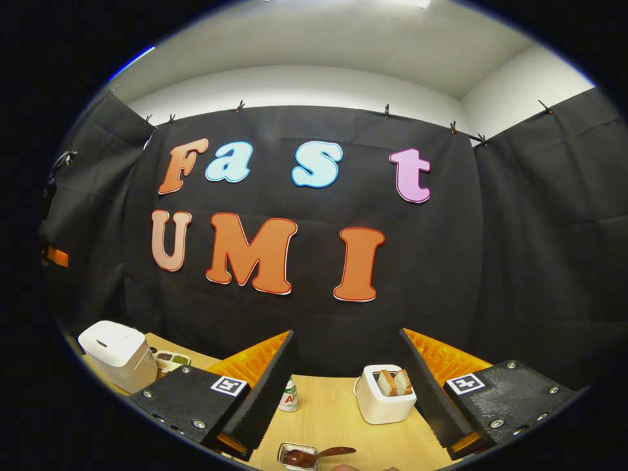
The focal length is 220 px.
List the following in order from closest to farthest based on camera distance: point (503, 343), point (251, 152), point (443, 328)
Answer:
point (503, 343) → point (443, 328) → point (251, 152)

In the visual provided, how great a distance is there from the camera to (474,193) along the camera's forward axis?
2.504 feet

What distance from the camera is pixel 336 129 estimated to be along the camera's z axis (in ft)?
2.829

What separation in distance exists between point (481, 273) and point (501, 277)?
0.400ft

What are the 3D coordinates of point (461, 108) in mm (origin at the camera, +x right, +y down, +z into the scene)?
(1387, -1488, 1318)

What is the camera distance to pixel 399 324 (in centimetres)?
70.3

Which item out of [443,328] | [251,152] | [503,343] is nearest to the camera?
[503,343]

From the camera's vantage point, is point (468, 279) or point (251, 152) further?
point (251, 152)

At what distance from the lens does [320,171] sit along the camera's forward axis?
0.812 meters

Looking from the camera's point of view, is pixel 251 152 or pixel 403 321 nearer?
pixel 403 321

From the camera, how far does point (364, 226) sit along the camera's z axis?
0.754 meters

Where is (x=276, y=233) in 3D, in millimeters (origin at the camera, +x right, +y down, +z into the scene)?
(-141, -10, 771)

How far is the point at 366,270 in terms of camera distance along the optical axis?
732mm

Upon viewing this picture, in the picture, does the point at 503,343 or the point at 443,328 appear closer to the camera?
the point at 503,343

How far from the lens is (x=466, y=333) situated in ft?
2.152

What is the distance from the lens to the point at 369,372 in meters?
0.459

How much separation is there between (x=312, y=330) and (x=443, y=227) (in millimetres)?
705

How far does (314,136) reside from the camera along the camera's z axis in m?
0.855

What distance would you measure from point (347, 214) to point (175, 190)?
0.832 meters

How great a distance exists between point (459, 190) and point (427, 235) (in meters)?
0.323

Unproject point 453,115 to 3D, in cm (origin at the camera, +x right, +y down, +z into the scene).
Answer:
(122.5, -130.1, 130.9)

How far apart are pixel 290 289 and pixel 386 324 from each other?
0.401 meters

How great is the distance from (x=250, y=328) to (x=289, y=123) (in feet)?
3.468
